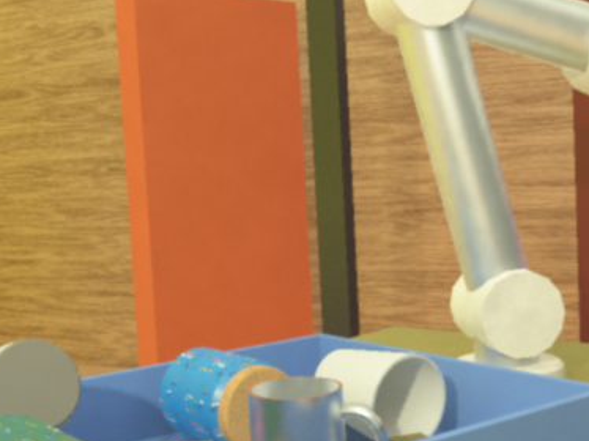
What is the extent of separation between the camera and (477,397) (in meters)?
0.926

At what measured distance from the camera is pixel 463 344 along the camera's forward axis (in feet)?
4.620

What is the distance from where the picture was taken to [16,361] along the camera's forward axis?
0.773m

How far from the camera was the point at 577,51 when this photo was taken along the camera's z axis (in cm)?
106.0

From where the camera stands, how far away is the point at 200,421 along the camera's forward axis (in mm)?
910

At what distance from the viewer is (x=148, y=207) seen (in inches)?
110.51

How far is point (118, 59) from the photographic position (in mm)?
2832
